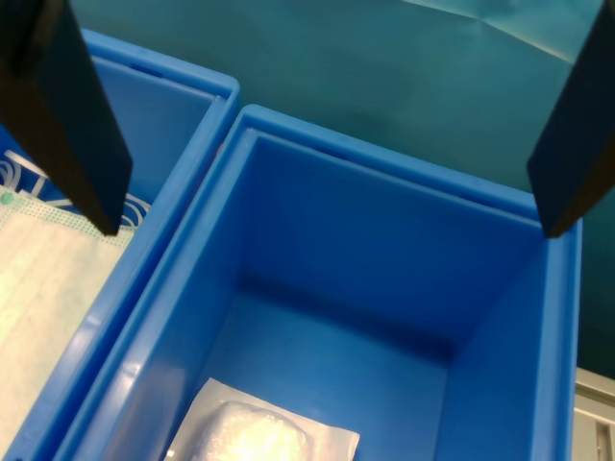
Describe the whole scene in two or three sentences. Two blue open-topped bins sit side by side against a teal backdrop, seen from above between two dark gripper fingers. The bin on the left holds what look like pale face masks with white loops. The other bin is mostly empty, with a clear packet of something white and puffy near the bottom of the view.
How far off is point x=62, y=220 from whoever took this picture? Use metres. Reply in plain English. That's 0.369 meters.
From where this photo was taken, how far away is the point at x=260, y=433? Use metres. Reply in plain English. Roughly 0.272 meters from the viewpoint.
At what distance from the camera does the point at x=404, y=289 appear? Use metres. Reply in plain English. Around 0.329 meters.
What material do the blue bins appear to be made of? Smooth plastic
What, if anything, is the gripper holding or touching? The gripper is open and doesn't appear to be holding anything.
